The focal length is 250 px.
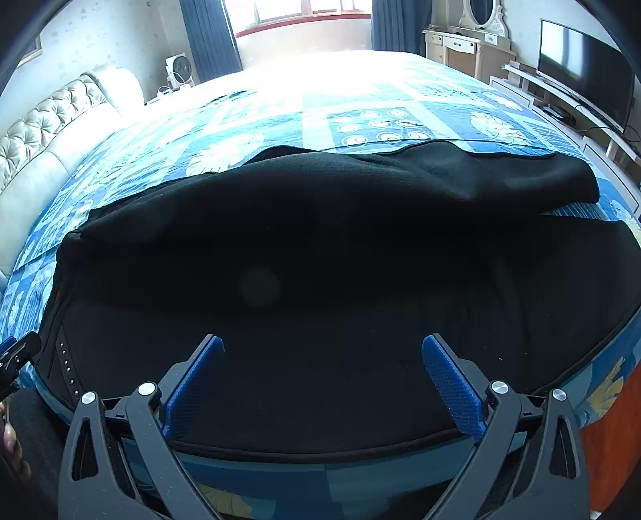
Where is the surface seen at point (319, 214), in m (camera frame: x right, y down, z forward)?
(-0.003, -0.037, 0.169)

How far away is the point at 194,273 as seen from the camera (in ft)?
0.583

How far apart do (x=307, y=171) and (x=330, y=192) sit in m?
0.024

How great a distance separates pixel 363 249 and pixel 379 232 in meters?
0.017

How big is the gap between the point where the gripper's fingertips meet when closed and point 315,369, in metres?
0.022

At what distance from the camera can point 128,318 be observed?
6.32 inches

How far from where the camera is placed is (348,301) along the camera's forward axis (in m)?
0.154

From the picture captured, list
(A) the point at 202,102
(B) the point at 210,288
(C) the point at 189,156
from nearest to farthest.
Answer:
(B) the point at 210,288 → (C) the point at 189,156 → (A) the point at 202,102

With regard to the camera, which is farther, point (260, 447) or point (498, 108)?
point (498, 108)

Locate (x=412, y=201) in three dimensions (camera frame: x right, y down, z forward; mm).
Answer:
(62, -47, 160)

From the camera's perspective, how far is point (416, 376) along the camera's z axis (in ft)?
0.400

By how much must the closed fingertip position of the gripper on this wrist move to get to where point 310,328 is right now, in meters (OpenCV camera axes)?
(-0.010, 0.000, 0.017)

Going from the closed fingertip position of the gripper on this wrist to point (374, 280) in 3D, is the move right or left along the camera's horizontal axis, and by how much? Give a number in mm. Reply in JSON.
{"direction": "right", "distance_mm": 32}

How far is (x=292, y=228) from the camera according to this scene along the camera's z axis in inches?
6.92

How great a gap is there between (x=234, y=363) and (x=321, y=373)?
2.15 inches

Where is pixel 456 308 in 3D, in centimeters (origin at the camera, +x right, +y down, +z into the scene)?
(8.5, 2.6, 14.1)

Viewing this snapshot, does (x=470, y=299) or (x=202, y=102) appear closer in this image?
(x=470, y=299)

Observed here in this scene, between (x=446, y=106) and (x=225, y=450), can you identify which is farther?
(x=446, y=106)

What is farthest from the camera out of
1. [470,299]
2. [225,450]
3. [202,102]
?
[202,102]

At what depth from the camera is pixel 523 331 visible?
0.121 m

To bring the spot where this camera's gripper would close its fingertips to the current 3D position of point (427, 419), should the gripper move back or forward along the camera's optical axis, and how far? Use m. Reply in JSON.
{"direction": "back", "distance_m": 0.023}

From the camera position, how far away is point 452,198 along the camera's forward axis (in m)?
0.156

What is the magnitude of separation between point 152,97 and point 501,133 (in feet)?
7.444

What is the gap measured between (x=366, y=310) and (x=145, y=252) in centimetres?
20.4

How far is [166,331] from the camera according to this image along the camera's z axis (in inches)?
6.02

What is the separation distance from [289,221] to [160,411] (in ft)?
0.475

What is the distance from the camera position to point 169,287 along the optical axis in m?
0.173
